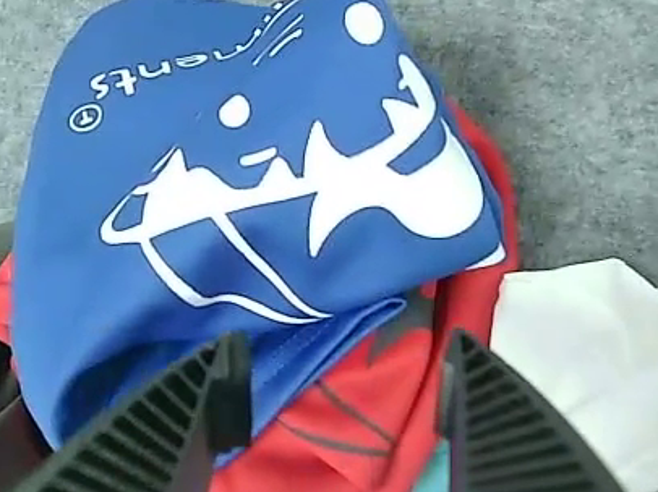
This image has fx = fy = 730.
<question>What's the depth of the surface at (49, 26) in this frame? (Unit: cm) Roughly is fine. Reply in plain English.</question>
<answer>From where the picture was taken, the surface at (49, 26) is about 36 cm away.</answer>
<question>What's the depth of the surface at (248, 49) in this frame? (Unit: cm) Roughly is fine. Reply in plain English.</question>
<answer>From where the picture was taken, the surface at (248, 49) is about 25 cm away.</answer>
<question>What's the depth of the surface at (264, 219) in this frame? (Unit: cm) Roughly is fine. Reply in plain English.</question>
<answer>From where the picture was taken, the surface at (264, 219) is about 19 cm away.</answer>
